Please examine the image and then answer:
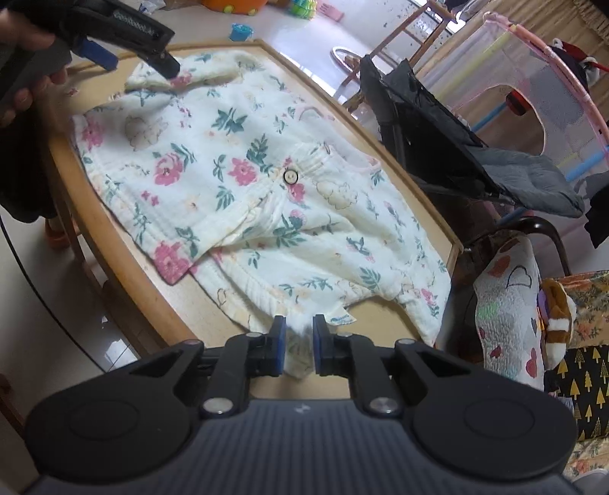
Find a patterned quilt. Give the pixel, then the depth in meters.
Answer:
(506,316), 0.707 meters

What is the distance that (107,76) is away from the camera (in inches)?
8.18

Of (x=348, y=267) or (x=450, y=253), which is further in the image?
(x=450, y=253)

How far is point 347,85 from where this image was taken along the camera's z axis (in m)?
1.700

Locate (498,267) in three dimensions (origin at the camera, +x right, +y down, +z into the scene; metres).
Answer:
(0.780, 0.054, 0.916)

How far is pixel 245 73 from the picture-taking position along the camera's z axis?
31.0 cm

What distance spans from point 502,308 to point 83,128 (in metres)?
1.057

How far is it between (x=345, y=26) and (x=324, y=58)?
2.123 metres

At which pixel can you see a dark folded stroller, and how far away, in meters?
(457, 149), 0.645 meters

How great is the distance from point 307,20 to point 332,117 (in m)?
3.079

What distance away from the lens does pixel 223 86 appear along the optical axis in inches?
10.82

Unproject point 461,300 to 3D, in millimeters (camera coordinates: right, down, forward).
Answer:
(772, 225, 1194)

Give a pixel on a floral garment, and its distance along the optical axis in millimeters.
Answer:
(244, 183), 228 millimeters

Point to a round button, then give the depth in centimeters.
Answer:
(290, 176), 25.3 centimeters

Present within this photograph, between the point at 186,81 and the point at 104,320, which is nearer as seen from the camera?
the point at 186,81

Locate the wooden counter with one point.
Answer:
(114, 244)

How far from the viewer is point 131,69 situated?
9.00 inches

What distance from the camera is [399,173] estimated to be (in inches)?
15.52

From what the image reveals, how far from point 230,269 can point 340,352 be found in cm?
11.7

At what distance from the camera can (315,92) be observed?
393 mm

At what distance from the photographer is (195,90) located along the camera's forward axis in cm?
24.8

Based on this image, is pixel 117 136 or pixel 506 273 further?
pixel 506 273
